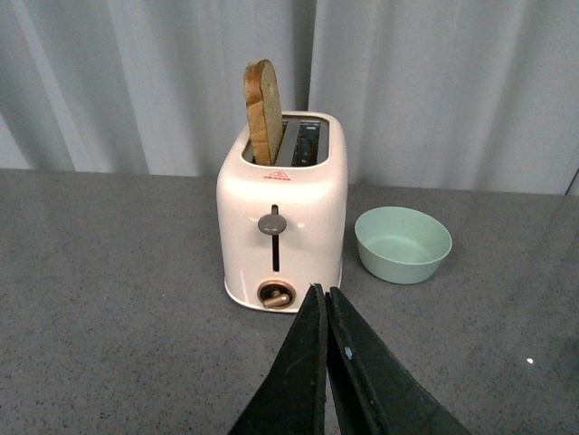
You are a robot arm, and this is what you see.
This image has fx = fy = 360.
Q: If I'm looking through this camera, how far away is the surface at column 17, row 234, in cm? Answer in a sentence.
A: From the viewpoint of this photo, the surface at column 17, row 234 is 52.0 centimetres away.
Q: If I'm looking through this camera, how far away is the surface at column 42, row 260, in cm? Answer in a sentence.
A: From the viewpoint of this photo, the surface at column 42, row 260 is 47.1 centimetres away.
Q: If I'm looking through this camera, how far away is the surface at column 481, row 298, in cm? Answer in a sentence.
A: From the viewpoint of this photo, the surface at column 481, row 298 is 42.2 centimetres away.
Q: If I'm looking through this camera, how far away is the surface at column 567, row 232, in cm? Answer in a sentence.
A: From the viewpoint of this photo, the surface at column 567, row 232 is 53.9 centimetres away.
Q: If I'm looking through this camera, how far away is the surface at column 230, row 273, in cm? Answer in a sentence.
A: From the viewpoint of this photo, the surface at column 230, row 273 is 37.3 centimetres away.
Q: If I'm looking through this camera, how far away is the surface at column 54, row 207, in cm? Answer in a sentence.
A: From the viewpoint of this photo, the surface at column 54, row 207 is 58.5 centimetres away.
